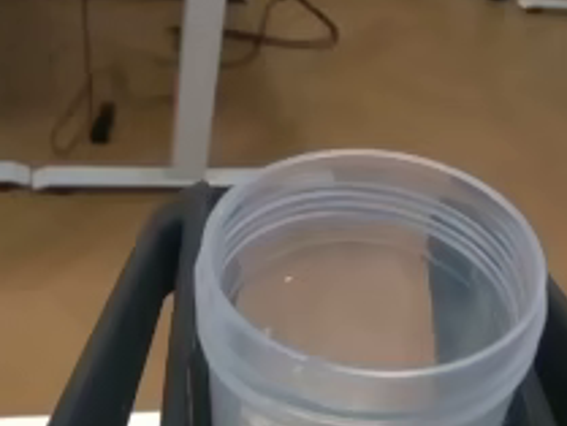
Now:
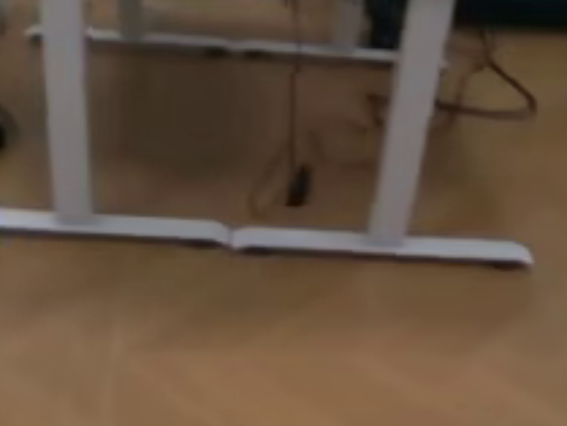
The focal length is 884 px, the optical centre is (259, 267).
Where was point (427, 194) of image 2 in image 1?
[226, 126]
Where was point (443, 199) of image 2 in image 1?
[246, 130]
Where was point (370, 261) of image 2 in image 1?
[171, 195]
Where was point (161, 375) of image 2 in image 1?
out of view
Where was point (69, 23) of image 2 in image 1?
out of view
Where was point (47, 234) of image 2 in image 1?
out of view
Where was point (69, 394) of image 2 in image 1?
out of view
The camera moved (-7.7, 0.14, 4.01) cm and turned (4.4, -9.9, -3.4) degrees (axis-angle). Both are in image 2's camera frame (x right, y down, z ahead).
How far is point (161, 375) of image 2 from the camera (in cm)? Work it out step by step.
Match in image 1: out of view, so can't triangulate
Depth by eye: about 140.9 cm
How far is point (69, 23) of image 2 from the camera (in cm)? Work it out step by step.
Match in image 1: out of view, so can't triangulate
Depth by eye: about 145.3 cm
